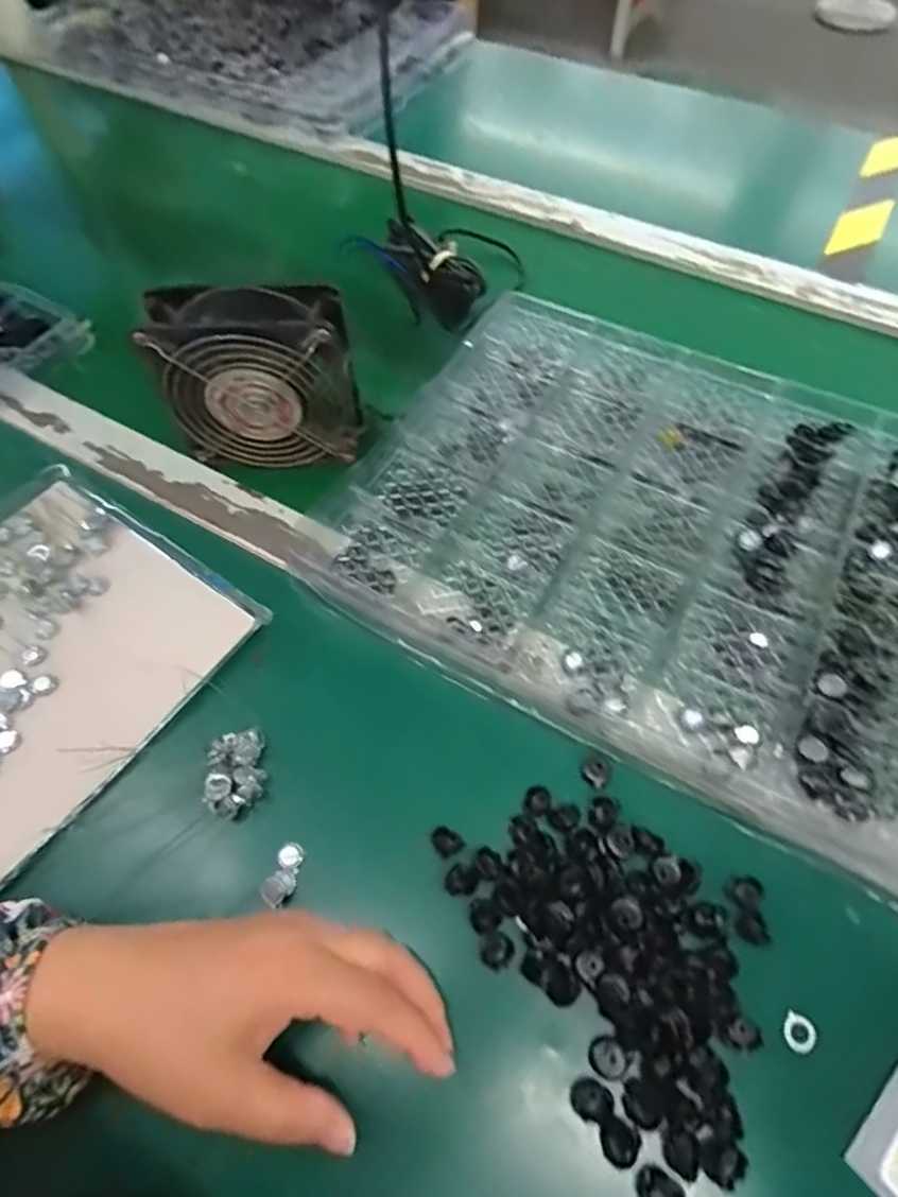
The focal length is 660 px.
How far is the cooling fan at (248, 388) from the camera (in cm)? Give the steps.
Endpoints: (132, 339), (348, 339)
Actual size ≈ 14.0 cm
Size in pixels = 348 − 132 = 216 px
Distance = focal length × actual size / size in pixels = 660 × 14.0 / 216 = 42.8 cm
